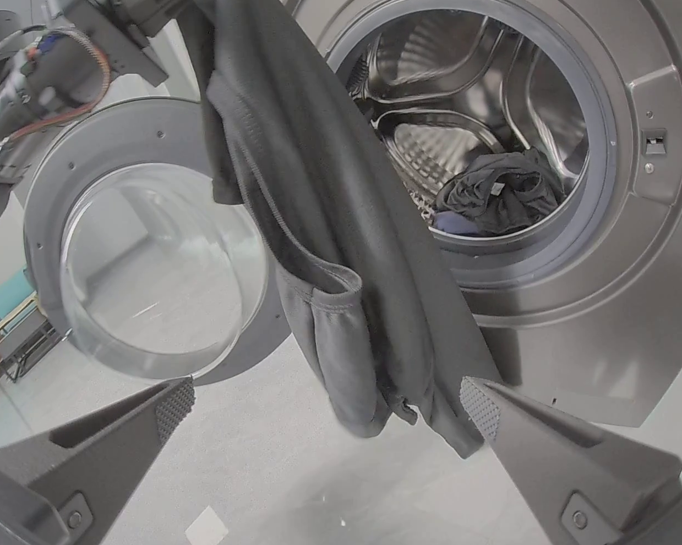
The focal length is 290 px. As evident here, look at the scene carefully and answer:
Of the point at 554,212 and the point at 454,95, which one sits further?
the point at 454,95

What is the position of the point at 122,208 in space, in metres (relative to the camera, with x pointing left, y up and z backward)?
(0.289, 0.079, -0.309)

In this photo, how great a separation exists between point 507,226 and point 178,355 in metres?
0.541

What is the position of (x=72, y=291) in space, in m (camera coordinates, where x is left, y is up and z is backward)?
(0.385, -0.040, -0.313)

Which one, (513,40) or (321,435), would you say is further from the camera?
(321,435)

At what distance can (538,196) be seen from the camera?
32.5 centimetres

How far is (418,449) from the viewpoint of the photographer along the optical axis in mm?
498

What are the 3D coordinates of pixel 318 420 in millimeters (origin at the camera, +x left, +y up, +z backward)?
(46, -342, -626)

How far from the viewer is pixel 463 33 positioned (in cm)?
36.1

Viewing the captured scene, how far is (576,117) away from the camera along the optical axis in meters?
0.359

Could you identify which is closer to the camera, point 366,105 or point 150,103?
point 150,103

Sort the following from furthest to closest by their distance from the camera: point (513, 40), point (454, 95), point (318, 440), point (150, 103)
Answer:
point (318, 440), point (454, 95), point (513, 40), point (150, 103)

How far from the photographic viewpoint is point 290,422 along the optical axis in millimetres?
645

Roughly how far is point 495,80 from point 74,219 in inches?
26.95

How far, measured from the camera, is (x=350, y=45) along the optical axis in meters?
0.227

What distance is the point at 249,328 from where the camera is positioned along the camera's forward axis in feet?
1.456

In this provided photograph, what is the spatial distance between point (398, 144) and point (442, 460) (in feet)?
2.133

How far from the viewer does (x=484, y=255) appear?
1.199ft

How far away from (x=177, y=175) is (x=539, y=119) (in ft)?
1.882

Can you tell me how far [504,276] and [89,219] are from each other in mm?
530

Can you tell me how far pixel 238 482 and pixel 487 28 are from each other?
1013 millimetres

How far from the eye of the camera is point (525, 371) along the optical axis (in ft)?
1.273

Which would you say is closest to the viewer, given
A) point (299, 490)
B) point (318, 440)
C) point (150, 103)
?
point (150, 103)
